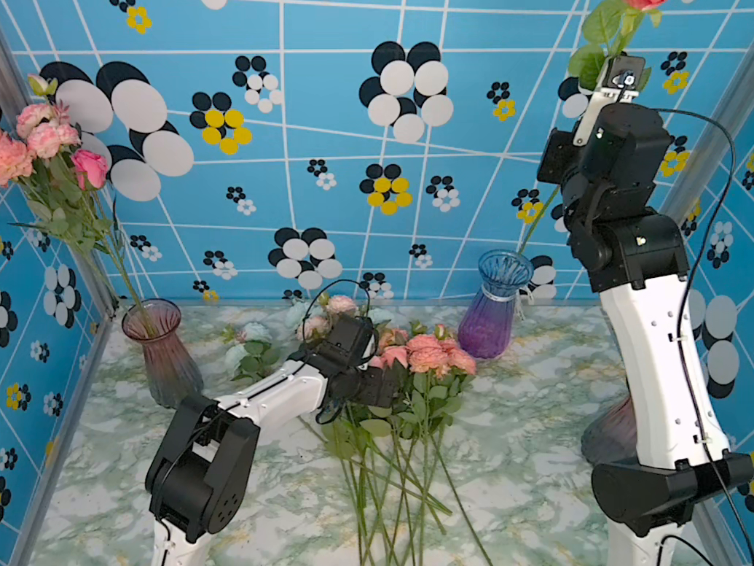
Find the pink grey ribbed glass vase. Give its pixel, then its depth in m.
(175, 382), 0.992 m
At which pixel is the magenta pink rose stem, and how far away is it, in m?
(89, 167), 0.798 m
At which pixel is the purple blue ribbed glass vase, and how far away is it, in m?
(487, 322), 1.191 m
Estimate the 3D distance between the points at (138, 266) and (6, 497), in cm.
53.7
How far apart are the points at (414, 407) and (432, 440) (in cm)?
7.0
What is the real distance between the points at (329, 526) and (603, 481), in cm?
46.6
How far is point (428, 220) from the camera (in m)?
1.105
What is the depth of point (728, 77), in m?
0.882
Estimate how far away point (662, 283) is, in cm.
50.5
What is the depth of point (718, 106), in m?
0.910
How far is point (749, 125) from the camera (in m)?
0.887
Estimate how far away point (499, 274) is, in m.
1.035
